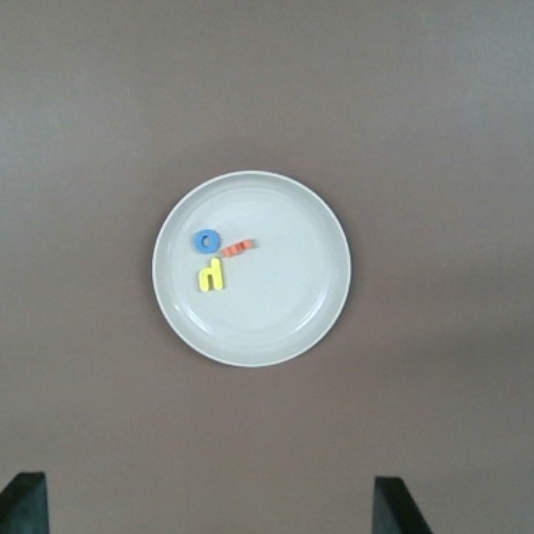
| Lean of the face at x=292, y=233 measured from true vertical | 87 deg |
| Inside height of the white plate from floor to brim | 1.6 cm |
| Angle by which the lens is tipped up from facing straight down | 9 deg |
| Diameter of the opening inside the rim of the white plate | 18.7 cm |
